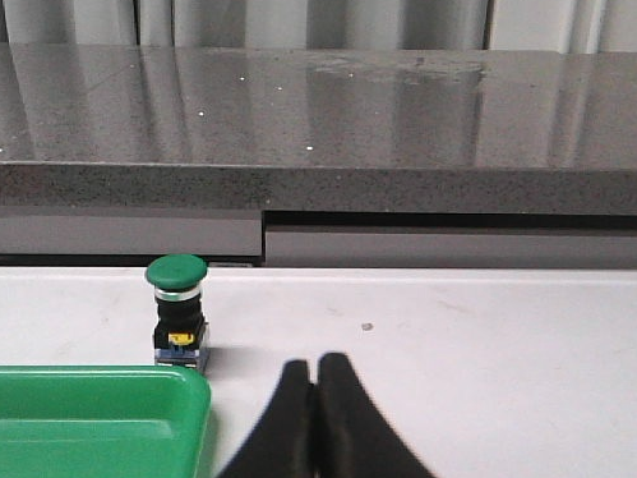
- please estimate depth for point (206, 359)
a: 432mm b: 851mm
- a
- please estimate depth for point (273, 323)
a: 259mm b: 481mm c: 895mm
- b
- please estimate depth for point (469, 0)
a: 1048mm b: 1731mm
- a
